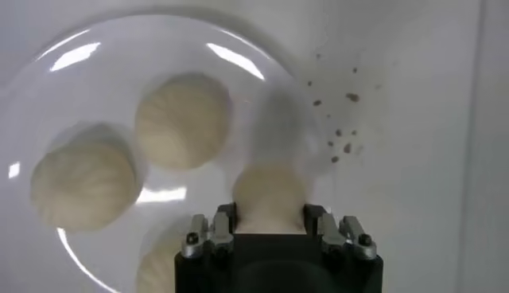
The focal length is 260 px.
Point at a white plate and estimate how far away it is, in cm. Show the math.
Position in the image: (76, 91)
Edges: (9, 202), (293, 79)
Span in the image = √((293 − 9)² + (202 − 79)²) = 309 px
True span ≈ 28.6 cm
Distance from the camera = focal length × true span ÷ span in the image = 260 × 28.6 ÷ 309 = 24.1 cm
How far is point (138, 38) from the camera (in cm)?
23.4
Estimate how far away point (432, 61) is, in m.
0.296
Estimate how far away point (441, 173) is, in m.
0.307
